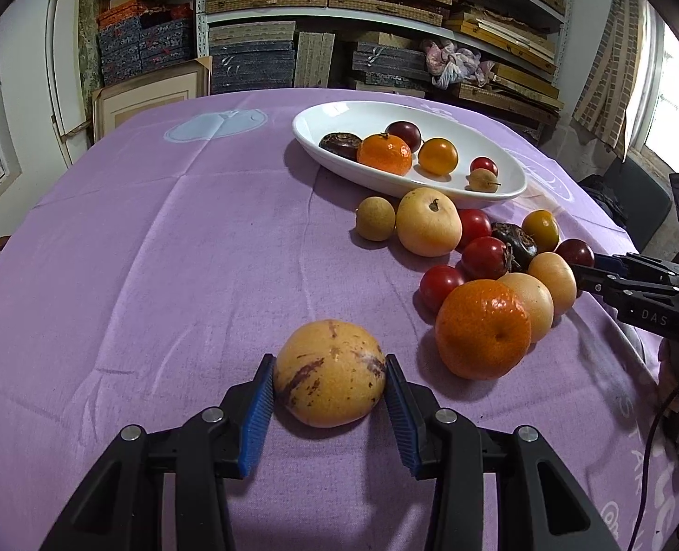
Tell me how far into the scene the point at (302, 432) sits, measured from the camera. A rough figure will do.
11cm
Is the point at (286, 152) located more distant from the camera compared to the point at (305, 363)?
yes
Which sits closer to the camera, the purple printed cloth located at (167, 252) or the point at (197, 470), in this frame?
the point at (197, 470)
